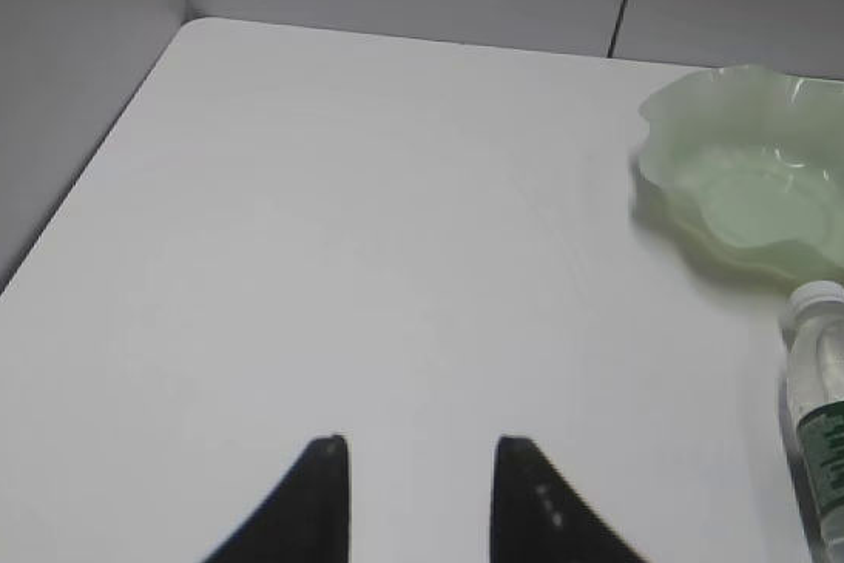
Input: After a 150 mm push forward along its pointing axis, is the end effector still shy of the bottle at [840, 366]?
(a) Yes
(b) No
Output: a
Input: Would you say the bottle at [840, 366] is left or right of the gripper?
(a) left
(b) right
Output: b
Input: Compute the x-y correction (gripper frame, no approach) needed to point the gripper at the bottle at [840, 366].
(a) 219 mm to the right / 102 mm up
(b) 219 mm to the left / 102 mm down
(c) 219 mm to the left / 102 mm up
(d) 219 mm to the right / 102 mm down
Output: d
